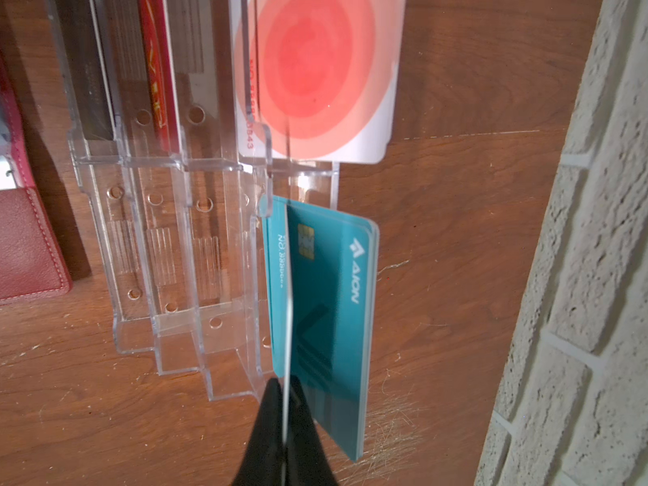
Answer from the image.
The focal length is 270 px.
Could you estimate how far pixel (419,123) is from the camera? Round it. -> I'd estimate 21 cm.
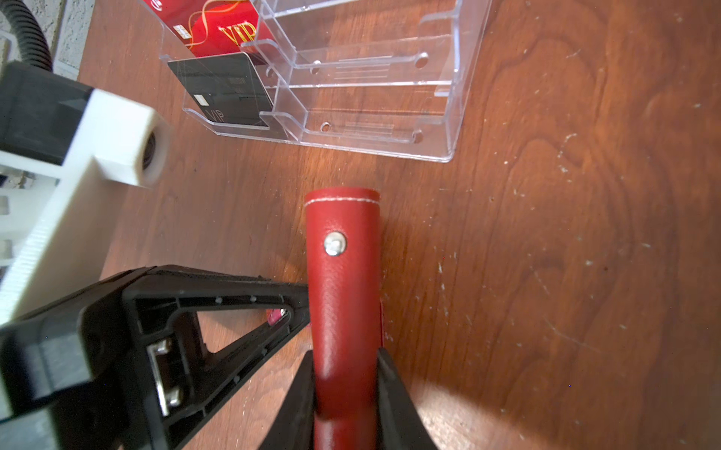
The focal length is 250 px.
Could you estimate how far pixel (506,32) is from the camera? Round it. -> I'd estimate 12 cm.
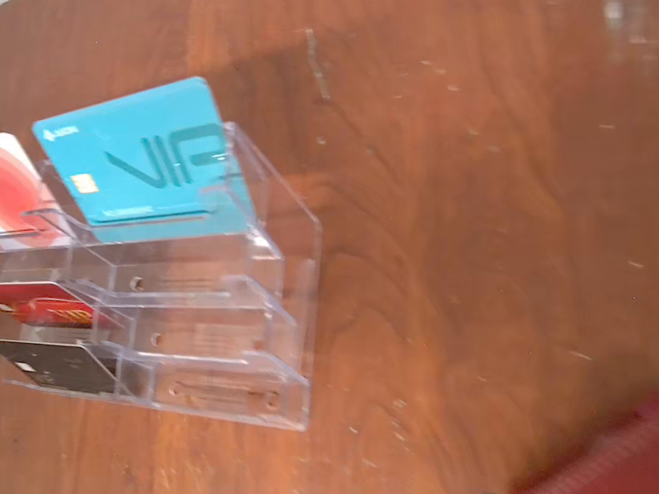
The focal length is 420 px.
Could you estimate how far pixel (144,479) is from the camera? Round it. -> I'd estimate 22 cm.
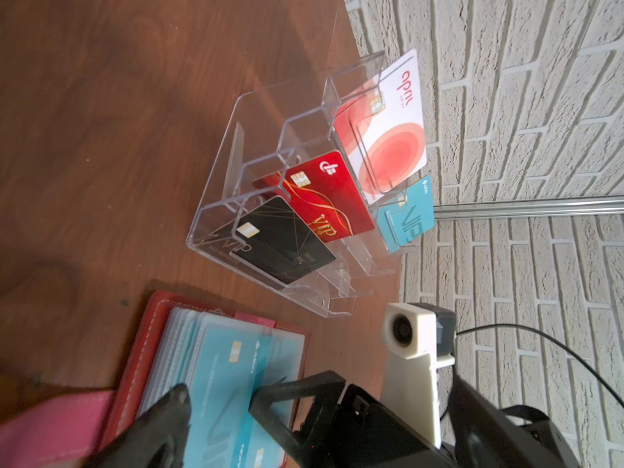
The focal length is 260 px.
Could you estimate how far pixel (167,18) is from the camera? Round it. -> I'd estimate 14 cm.
